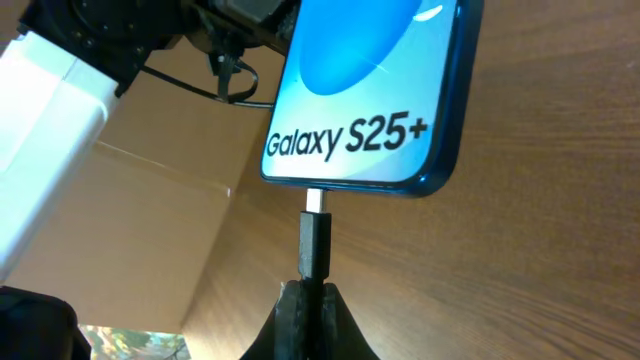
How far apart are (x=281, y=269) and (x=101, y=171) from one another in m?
0.476

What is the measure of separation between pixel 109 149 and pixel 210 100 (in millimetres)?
255

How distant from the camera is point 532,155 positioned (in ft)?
1.025

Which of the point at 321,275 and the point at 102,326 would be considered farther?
the point at 102,326

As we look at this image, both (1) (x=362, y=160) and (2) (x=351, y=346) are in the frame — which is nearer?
(2) (x=351, y=346)

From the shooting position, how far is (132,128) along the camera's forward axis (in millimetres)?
737

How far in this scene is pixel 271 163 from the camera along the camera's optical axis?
0.361ft

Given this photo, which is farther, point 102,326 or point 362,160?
point 102,326

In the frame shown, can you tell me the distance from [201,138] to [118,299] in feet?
1.424

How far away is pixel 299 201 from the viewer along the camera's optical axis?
0.614m

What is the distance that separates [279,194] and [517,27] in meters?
0.488

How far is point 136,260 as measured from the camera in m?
0.779

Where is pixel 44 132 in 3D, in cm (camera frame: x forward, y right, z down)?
(19.2, -16.3, -2.8)

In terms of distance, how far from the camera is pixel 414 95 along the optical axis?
7.2 centimetres

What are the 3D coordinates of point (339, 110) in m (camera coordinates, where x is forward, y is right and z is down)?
(0.089, 0.006, -0.019)

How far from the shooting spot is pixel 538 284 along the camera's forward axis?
27.0 cm

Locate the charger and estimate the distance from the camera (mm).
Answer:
(315,245), 95 mm

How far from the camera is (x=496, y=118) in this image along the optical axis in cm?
35.6

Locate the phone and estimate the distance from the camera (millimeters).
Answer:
(360, 91), 85 millimeters
